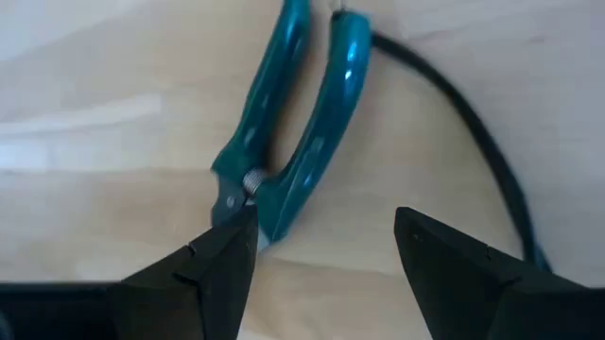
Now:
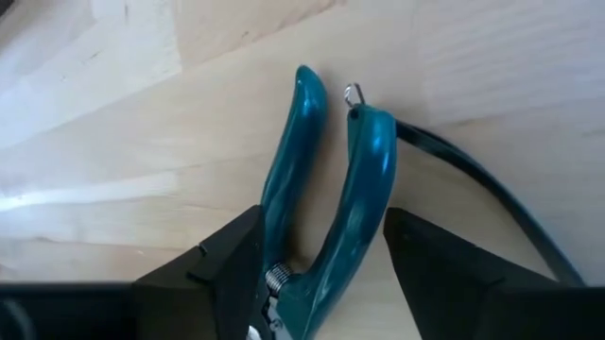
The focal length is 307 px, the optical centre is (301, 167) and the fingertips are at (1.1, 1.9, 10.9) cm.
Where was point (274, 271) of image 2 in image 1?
[250, 175]
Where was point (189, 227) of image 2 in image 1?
[172, 149]
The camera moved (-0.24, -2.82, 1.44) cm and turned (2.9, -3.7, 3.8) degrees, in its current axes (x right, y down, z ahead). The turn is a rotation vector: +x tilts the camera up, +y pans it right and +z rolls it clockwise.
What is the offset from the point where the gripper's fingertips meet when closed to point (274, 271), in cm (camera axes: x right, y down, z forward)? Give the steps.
Match in image 1: (250, 175)
Lens distortion: small
Without the rotation = (250, 175) rotated by (-2.9, 3.7, -3.8) degrees = (271, 193)
Parallax in y = 193 − 271 = -78 px
Pixels from centre = 193 − 167 = 26 px
Depth = (focal length × move down − pixels from centre × move ahead) / parallax = (307 × (-2.82) − 26 × 1.44) / (-78) = (-865.74 − 37.44) / (-78) = -903.18 / (-78) = 11.6 cm
Right of the camera = (x − centre x) × depth / focal length = (274 − 301) × 11.6 / 307 = -1.0 cm
Down from the camera = (y − centre y) × depth / focal length = (271 − 167) × 11.6 / 307 = 3.9 cm
From the fingertips = (right, down, depth) − fingertips = (-1.0, 3.9, 11.6) − (1.1, 1.9, 10.9) = (-2.1, 2.0, 0.7) cm
Between the fingers? no
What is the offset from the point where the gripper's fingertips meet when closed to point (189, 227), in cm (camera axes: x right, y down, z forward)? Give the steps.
Match in image 1: (172, 149)
Lens distortion: small
Without the rotation = (172, 149) rotated by (-2.9, 3.7, -3.8) degrees = (194, 173)
Parallax in y = 173 − 227 = -54 px
Pixels from centre = 173 − 167 = 6 px
Depth = (focal length × move down − pixels from centre × move ahead) / parallax = (307 × (-2.82) − 6 × 1.44) / (-54) = (-865.74 − 8.64) / (-54) = -874.38 / (-54) = 16.2 cm
Right of the camera = (x − centre x) × depth / focal length = (189 − 301) × 16.2 / 307 = -5.9 cm
Down from the camera = (y − centre y) × depth / focal length = (227 − 167) × 16.2 / 307 = 3.2 cm
From the fingertips = (right, down, depth) − fingertips = (-5.9, 3.2, 16.2) − (1.1, 1.9, 10.9) = (-7.0, 1.3, 5.3) cm
Between the fingers? no
